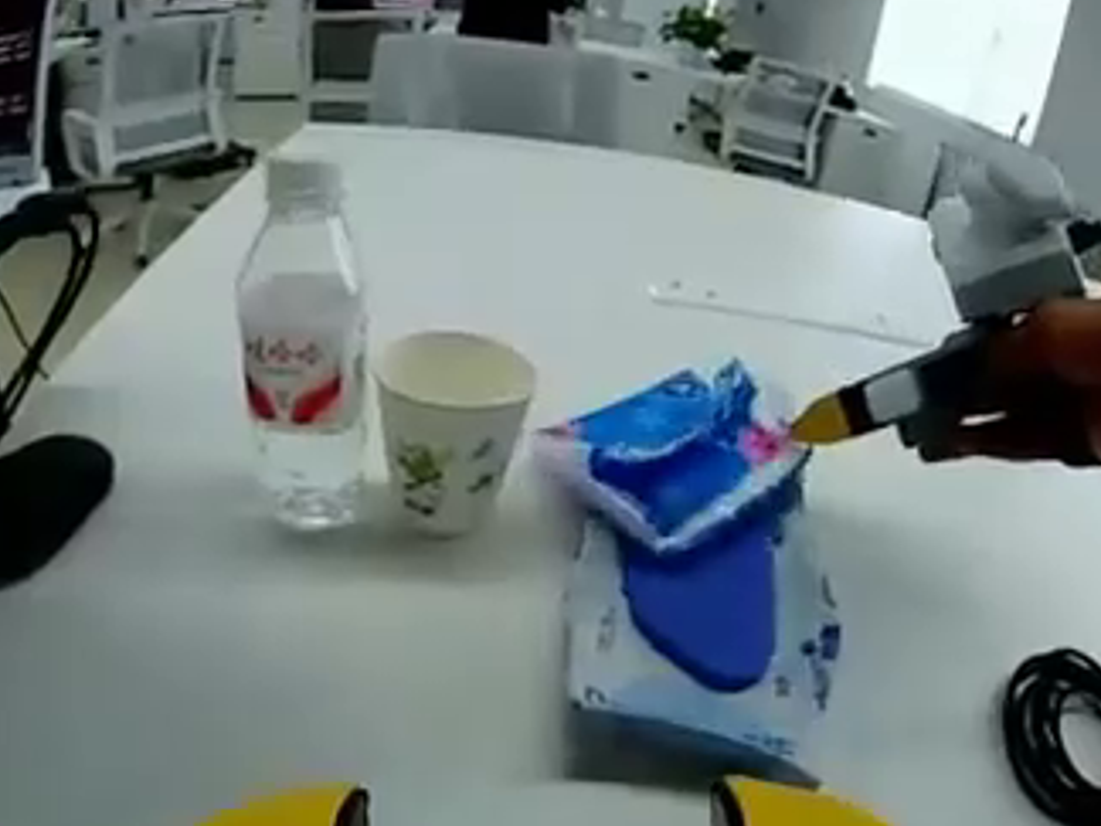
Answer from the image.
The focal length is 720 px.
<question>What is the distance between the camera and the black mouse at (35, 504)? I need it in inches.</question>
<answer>11.3</answer>
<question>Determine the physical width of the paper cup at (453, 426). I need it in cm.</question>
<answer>6.1</answer>
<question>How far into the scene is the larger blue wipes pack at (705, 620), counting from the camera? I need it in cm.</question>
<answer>31.1</answer>
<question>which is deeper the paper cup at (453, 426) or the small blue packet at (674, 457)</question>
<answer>small blue packet</answer>
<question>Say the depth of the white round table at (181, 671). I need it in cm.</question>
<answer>26.1</answer>
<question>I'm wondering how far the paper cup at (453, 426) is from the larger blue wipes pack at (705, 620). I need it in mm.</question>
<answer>139</answer>
